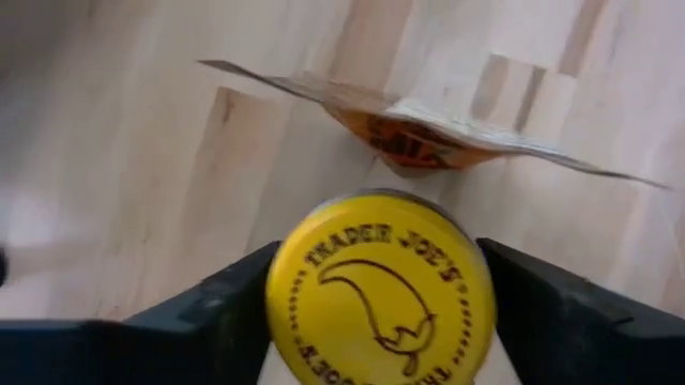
Q1. how much distance between gripper fingers and the yellow-lidded jar seen at x=380, y=292
Options: 76 millimetres | 273 millimetres | 144 millimetres | 40 millimetres
A1. 40 millimetres

